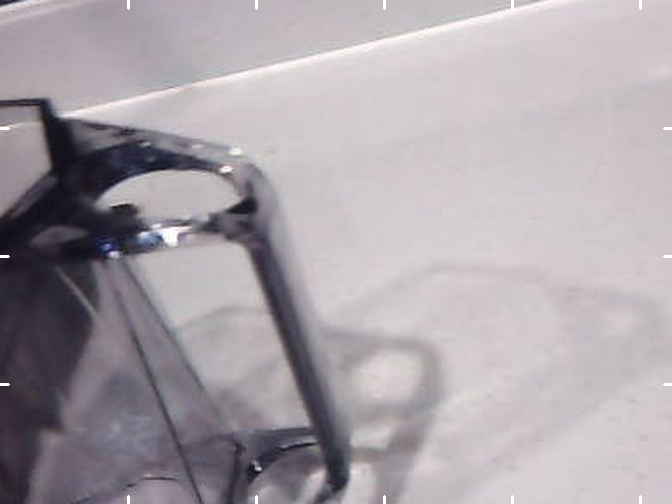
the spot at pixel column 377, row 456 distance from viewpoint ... 8 inches
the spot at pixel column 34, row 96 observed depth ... 17 inches
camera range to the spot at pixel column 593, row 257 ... 9 inches
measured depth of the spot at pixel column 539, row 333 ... 8 inches
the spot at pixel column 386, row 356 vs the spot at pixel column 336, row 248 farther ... the spot at pixel column 336, row 248
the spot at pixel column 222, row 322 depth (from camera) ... 10 inches
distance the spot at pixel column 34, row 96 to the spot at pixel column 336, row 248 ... 9 inches
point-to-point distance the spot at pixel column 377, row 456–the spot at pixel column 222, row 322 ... 3 inches
